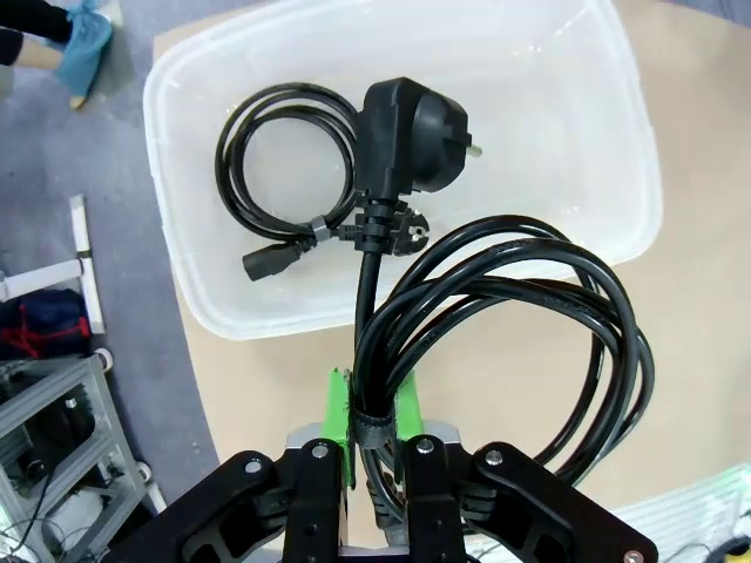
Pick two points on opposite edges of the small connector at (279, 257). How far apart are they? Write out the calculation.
Real size ~ 5.6 cm
Edges: (244, 269), (309, 248)
Size in the image = sqrt((309 - 244)**2 + (269 - 248)**2) = 68 px
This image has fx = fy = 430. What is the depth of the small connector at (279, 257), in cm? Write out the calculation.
Depth = focal length * real size / size in the image = 430 * 5.6 / 68 = 35.4 cm
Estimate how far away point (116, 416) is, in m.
1.304
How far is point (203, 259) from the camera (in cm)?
27.6
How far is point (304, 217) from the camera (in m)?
0.352
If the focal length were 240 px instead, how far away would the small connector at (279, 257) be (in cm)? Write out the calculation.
Depth = focal length * real size / size in the image = 240 * 5.6 / 68 = 19.8 cm
